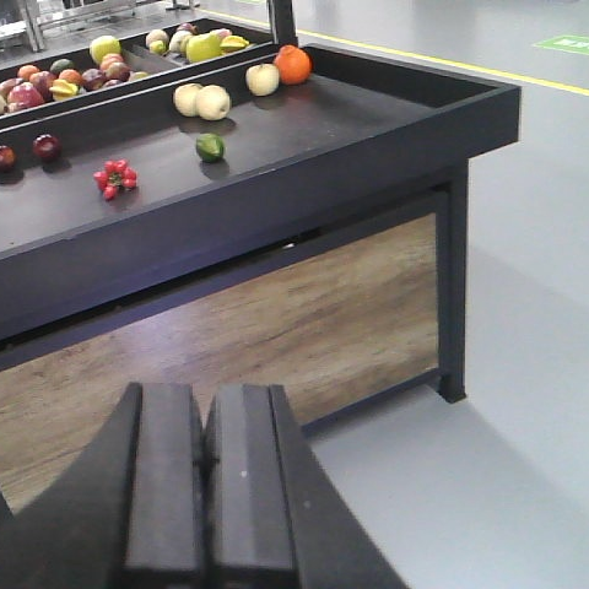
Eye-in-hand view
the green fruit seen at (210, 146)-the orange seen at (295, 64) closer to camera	the green fruit
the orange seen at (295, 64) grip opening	8 cm
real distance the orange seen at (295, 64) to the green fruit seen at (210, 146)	49 cm
